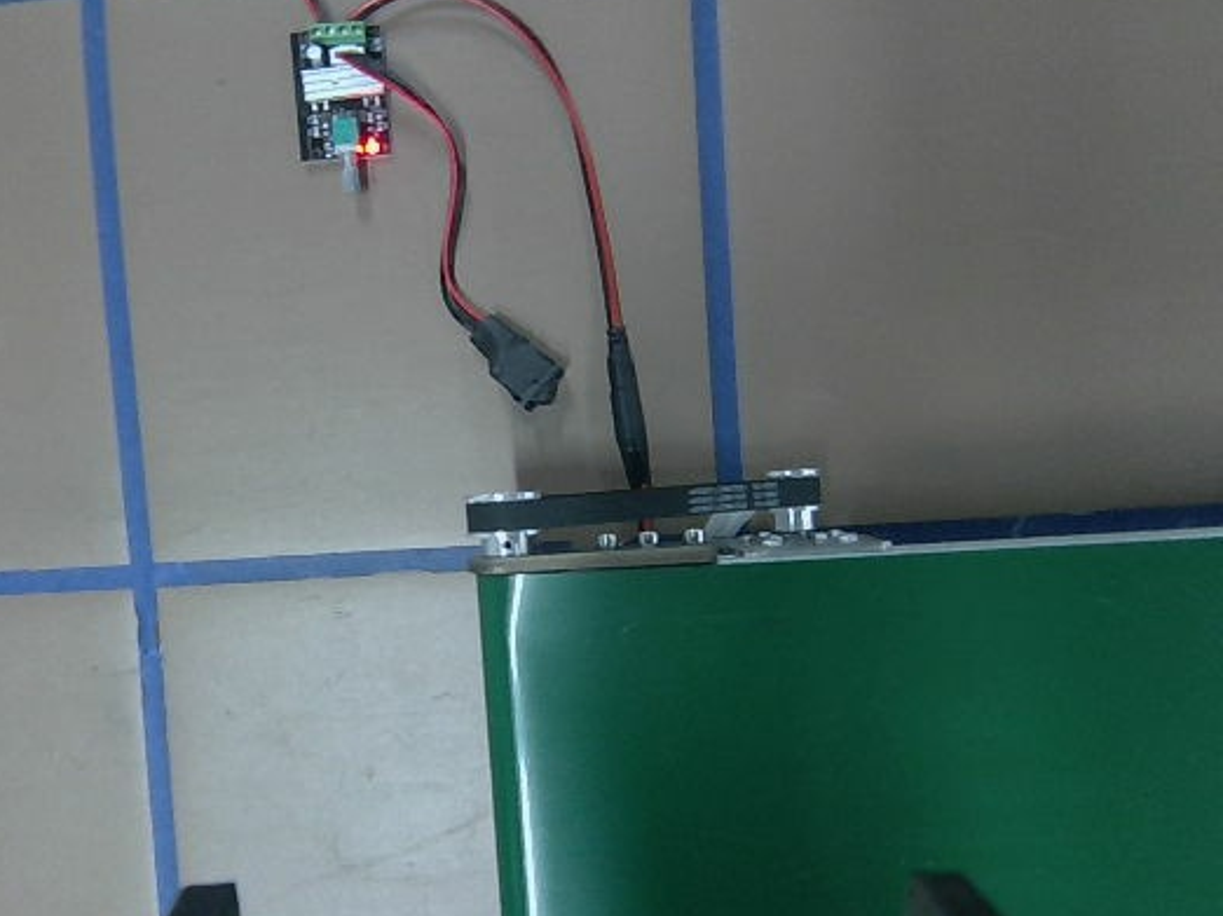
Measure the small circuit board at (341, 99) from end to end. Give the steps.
Actual size ≈ 4.8 cm
Edge pixels: (336, 25), (346, 156)
Size in the image = √((346 - 336)² + (156 - 25)²) = 131 px
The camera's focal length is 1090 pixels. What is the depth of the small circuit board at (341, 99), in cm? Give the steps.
Distance from the camera = focal length × actual size / size in the image = 1090 × 4.8 / 131 = 39.9 cm
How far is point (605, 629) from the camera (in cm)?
35.4
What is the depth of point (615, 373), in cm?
41.4
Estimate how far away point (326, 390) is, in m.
0.431
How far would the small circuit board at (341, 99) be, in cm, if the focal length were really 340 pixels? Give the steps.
Distance from the camera = focal length × actual size / size in the image = 340 × 4.8 / 131 = 12.5 cm
